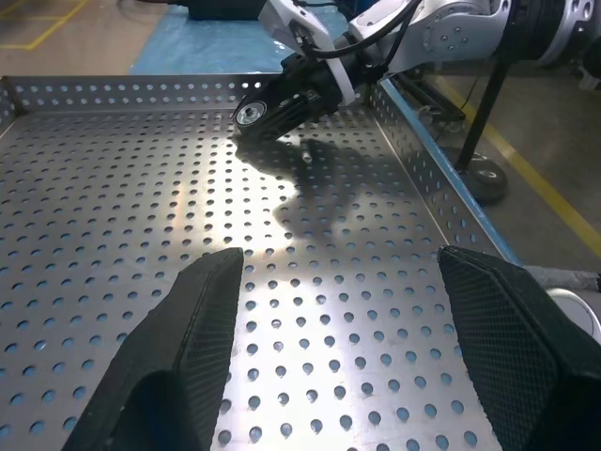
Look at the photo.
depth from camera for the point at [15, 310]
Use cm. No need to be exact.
22 cm
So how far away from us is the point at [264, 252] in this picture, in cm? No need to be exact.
26 cm
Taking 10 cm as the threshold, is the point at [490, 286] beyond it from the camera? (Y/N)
N
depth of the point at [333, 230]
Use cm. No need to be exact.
28 cm
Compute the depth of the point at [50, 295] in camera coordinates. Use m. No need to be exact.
0.23 m
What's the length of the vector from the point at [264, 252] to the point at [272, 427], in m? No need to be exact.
0.12 m
